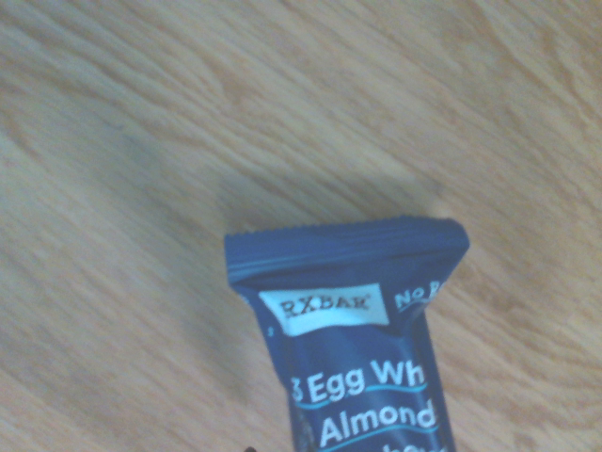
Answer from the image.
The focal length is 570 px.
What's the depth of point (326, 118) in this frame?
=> Roughly 0.168 m.
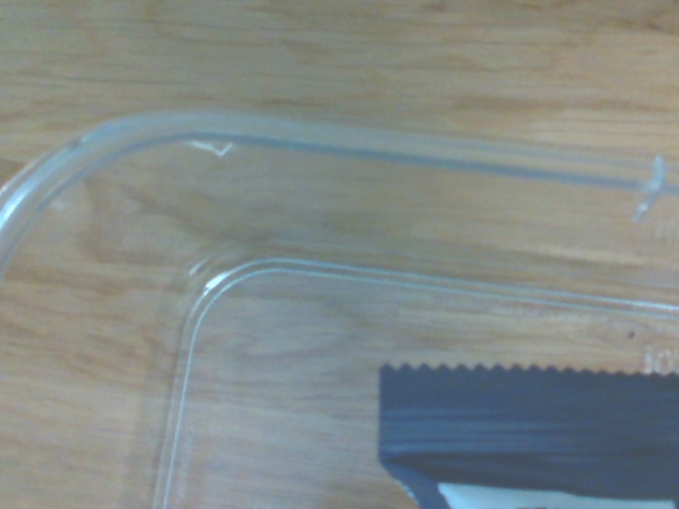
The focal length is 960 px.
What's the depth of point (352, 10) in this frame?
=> Roughly 0.249 m.
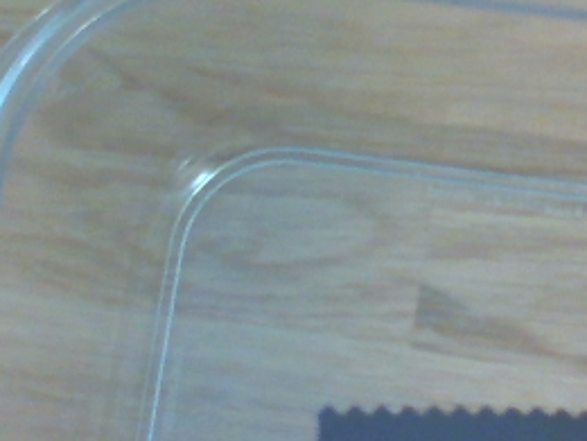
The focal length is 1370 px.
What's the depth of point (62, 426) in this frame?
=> Roughly 0.282 m.
